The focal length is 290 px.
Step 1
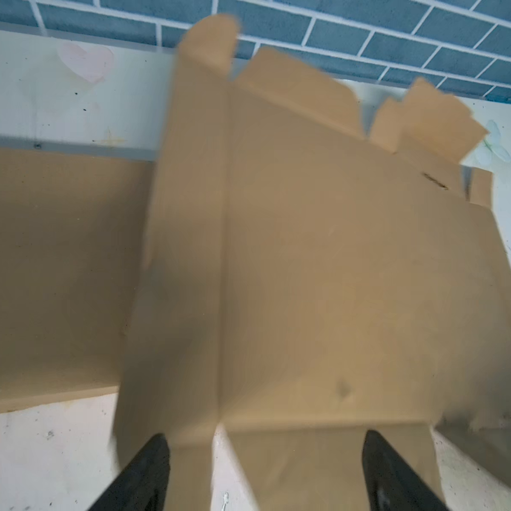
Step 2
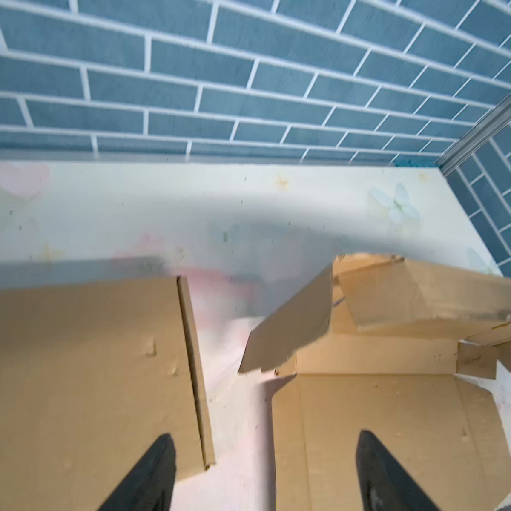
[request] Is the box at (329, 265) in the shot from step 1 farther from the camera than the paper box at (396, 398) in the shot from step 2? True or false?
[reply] false
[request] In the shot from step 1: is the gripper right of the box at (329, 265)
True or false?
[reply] false
